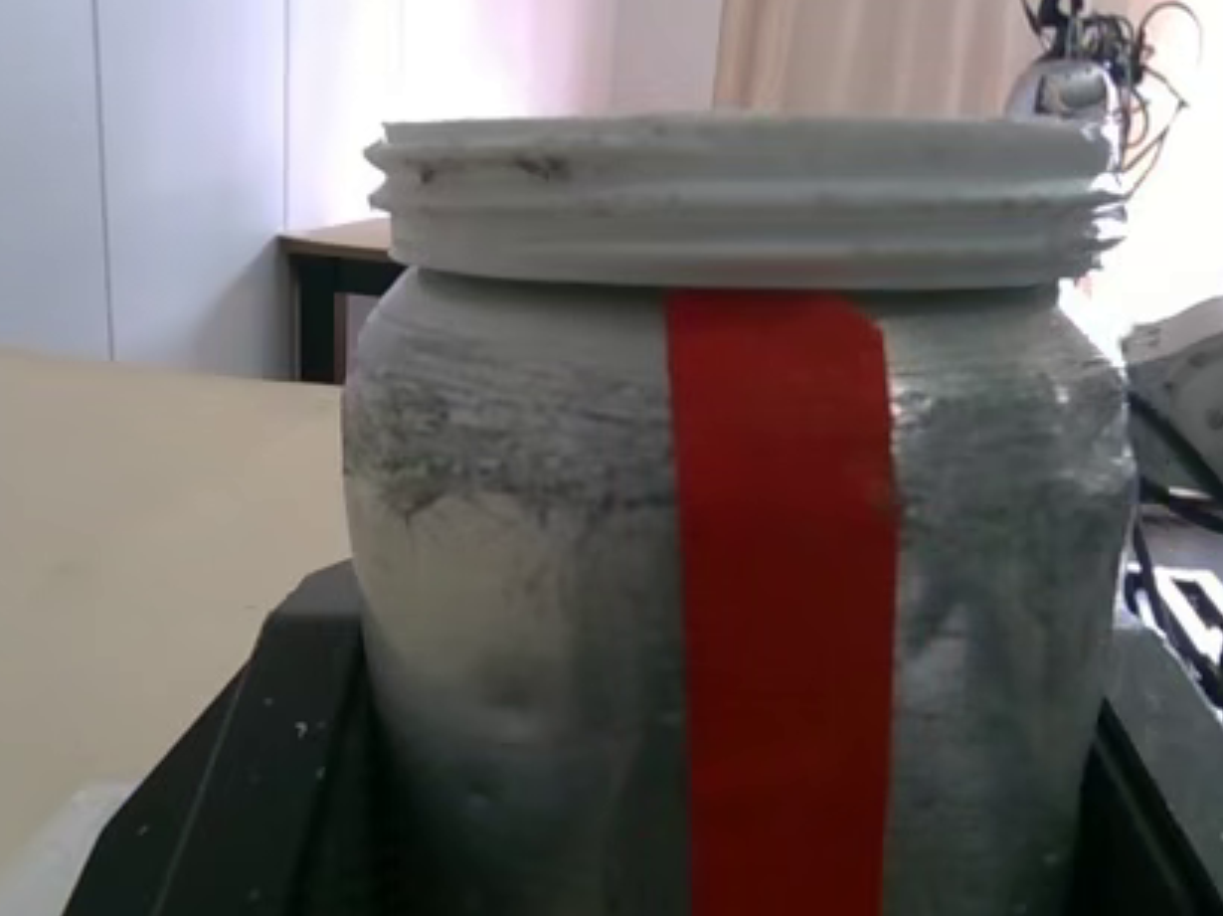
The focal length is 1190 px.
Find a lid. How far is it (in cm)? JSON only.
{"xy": [726, 198], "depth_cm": 5.7}
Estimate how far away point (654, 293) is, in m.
0.060
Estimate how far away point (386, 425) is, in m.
0.064
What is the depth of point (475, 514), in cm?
6.1
